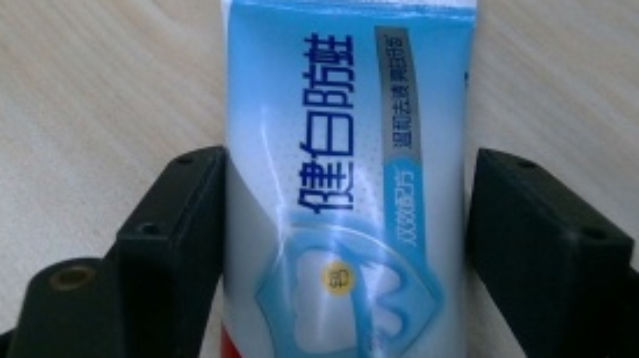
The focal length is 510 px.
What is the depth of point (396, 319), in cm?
8.7
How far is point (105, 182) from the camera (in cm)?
11.7
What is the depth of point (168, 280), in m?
0.07
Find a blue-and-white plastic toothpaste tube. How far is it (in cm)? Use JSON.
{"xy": [349, 47], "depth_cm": 10.6}
